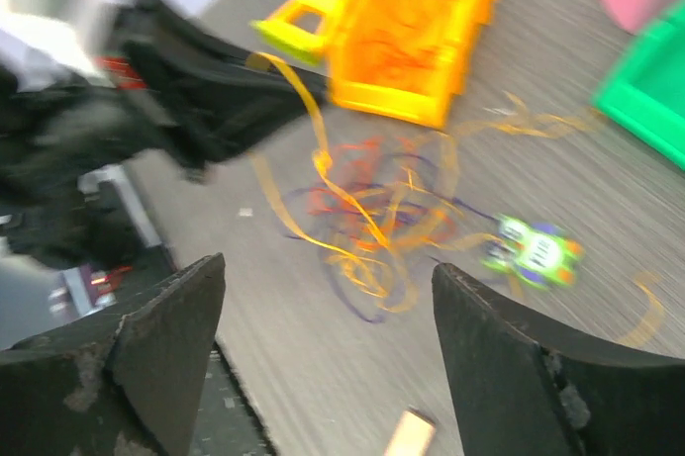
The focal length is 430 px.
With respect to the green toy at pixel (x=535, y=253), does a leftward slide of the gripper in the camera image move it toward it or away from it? away from it
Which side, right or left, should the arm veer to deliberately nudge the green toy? right
